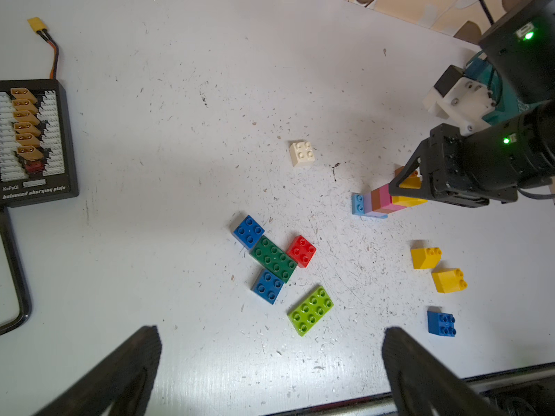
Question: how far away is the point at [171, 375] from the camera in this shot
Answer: Looks like 266 millimetres.

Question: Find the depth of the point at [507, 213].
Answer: Around 504 millimetres.

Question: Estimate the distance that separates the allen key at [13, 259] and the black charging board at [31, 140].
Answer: roughly 126 millimetres

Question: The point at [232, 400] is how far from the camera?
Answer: 278 millimetres.

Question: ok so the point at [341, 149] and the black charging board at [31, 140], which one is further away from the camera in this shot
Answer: My answer is the point at [341, 149].

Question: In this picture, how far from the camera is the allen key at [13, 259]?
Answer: The depth is 243 millimetres.

